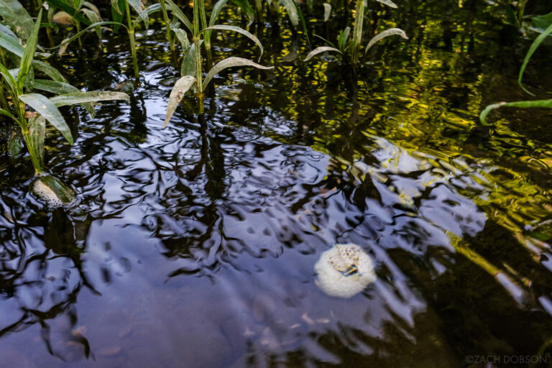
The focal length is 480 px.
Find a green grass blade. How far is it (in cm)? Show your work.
Location: (29, 54)
Opposite edges: (19, 90), (41, 8)
Span in pixels = √((41 − 19)² + (90 − 8)²) = 85 px
Actual span ≈ 9.0 cm
Distance from the camera = focal length × actual span ÷ span in pixels = 480 × 9.0 ÷ 85 = 50.8 cm
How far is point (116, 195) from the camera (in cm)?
55.0
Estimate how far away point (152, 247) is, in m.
0.491
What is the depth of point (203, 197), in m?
0.552
